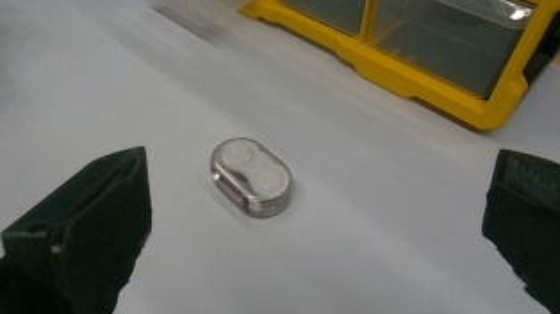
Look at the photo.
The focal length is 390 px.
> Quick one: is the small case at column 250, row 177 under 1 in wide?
Nope
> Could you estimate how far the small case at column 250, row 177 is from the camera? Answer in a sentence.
Looking through the camera, the small case at column 250, row 177 is about 26.0 cm away.
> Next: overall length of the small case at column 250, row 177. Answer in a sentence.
Measured along its longest side, the small case at column 250, row 177 is about 6.4 cm.
